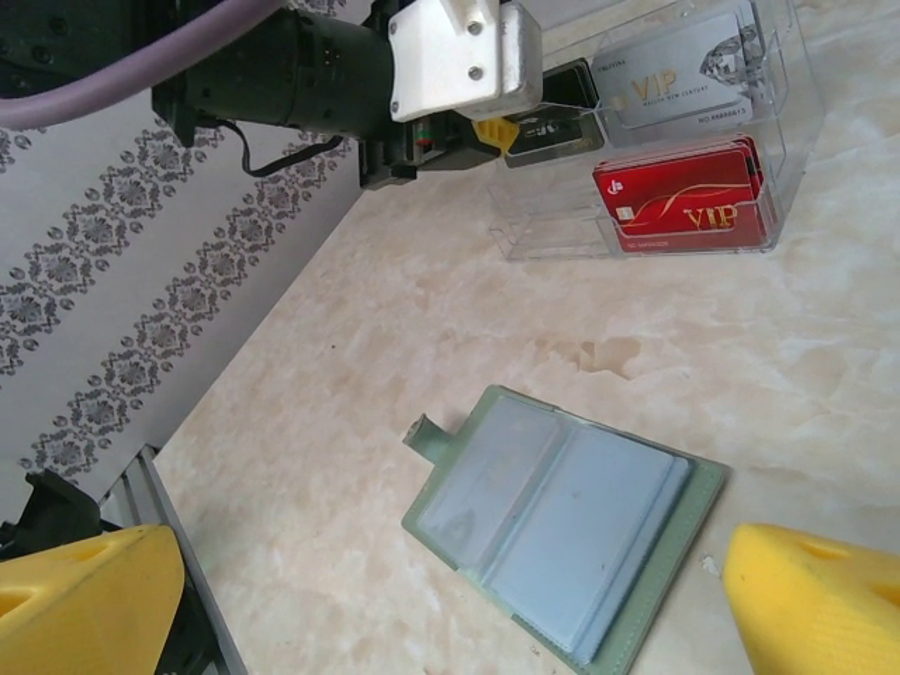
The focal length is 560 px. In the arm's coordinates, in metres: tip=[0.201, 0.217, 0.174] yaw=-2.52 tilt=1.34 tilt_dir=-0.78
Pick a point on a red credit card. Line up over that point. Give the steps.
Red credit card: at (672, 203)
Spot straight below the gripper: below the image
Gap right in the image ≈ 0.064 m
Gap up in the image ≈ 0.237 m
Image right, in the arm's axes = (cos(yaw), sin(yaw)) = (cos(-2.52), sin(-2.52)) = (-0.813, -0.582)
Image up, in the arm's axes = (-sin(yaw), cos(yaw)) = (0.582, -0.813)
Move = gap right * image right + gap up * image up = 0.064 * (-0.813, -0.582) + 0.237 * (0.582, -0.813) = (0.086, -0.230) m
Target = tip + move = (0.201, 0.217) + (0.086, -0.230) = (0.287, -0.013) m
Length of the move = sqrt(0.086^2 + (-0.230)^2) = 0.246 m
Lined up before moving (within 0.02 m)? 0.246 >= 0.02, so no
